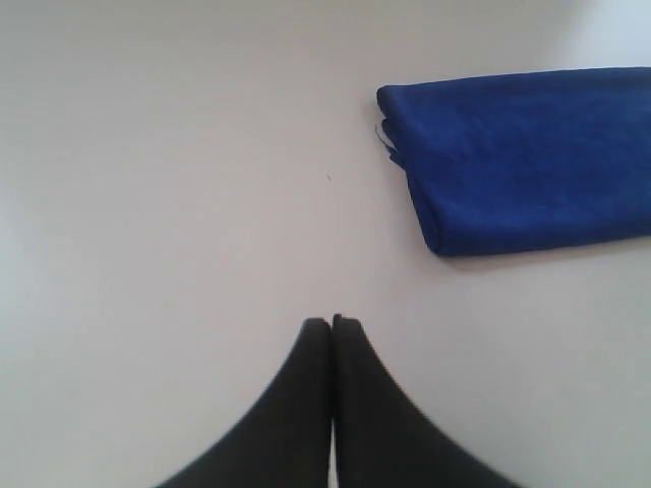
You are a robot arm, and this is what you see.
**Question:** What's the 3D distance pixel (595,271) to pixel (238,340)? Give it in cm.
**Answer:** 26.9 cm

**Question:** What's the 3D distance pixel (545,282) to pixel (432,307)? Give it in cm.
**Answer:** 9.1 cm

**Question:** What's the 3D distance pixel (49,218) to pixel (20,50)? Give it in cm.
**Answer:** 21.0 cm

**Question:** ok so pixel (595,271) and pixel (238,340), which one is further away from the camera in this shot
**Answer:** Pixel (595,271)

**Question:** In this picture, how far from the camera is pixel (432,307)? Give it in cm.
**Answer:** 35.1 cm

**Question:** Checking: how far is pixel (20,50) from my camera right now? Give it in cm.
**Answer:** 47.5 cm

